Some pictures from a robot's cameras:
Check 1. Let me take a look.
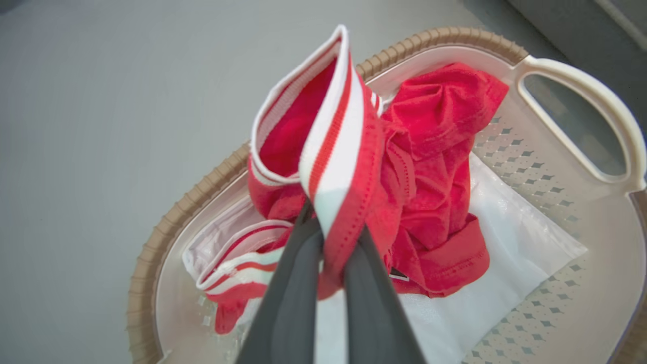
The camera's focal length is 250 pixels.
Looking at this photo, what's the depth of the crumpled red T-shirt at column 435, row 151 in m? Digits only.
0.19
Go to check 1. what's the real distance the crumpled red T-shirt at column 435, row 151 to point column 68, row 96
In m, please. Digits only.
0.43
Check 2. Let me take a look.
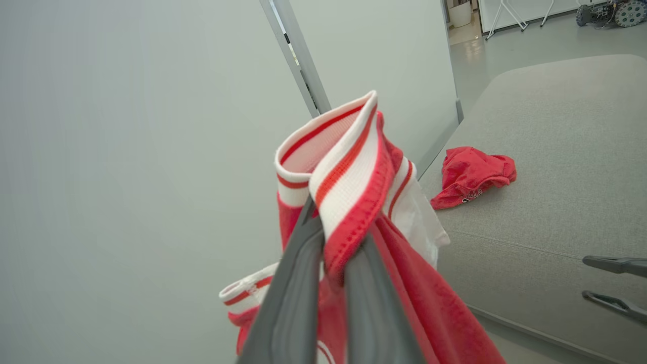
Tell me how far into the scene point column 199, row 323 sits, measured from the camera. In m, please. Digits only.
0.55
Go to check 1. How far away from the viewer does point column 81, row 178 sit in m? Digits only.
0.27
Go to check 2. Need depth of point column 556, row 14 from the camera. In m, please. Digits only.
2.77
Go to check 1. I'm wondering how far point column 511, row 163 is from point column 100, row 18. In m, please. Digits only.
0.52
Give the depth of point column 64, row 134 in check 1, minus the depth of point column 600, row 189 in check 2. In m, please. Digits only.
-0.17
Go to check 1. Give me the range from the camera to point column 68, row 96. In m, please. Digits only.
0.29
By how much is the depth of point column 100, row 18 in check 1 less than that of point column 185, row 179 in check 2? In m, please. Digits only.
0.20
